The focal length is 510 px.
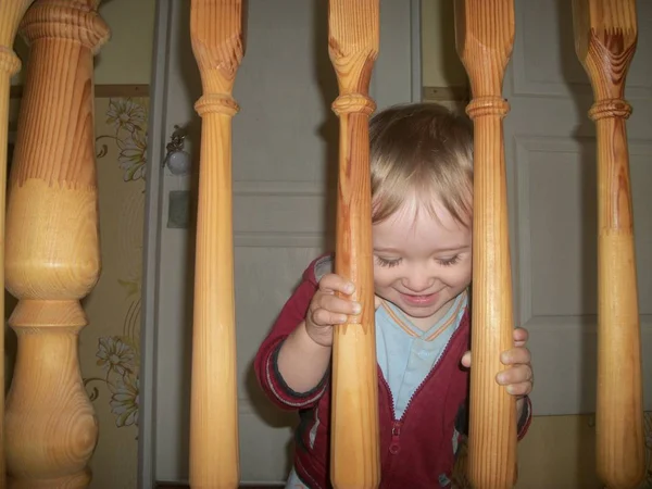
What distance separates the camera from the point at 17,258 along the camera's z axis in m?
0.44

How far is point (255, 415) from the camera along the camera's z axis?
5.79 feet

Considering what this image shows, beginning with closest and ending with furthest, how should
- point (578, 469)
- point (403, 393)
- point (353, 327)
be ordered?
point (353, 327)
point (403, 393)
point (578, 469)

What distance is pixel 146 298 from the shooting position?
176 cm

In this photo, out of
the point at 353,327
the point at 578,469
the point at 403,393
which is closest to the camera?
the point at 353,327

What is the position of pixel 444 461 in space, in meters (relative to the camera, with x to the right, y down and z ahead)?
(0.23, 0.42, 0.98)

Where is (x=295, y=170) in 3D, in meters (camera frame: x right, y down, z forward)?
(-0.11, -0.27, 1.83)

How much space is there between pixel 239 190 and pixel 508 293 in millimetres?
1491

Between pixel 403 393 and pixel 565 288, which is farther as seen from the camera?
pixel 565 288

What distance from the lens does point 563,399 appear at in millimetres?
1673

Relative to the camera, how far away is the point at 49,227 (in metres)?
0.44

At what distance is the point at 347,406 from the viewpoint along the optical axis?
1.35 feet

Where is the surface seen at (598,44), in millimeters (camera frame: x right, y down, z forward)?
(240, -177, 446)

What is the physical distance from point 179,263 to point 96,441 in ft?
4.51

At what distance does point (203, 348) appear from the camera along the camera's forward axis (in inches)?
16.6

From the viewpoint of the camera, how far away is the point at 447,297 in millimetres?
805

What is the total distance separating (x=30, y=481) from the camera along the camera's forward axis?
0.44 m

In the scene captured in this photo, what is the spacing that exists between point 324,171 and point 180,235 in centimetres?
56

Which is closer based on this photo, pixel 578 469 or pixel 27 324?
pixel 27 324

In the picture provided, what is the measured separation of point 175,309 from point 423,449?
1113 mm

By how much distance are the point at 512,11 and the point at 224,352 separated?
377 millimetres

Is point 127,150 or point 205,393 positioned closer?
point 205,393

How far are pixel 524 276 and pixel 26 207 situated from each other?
5.17ft
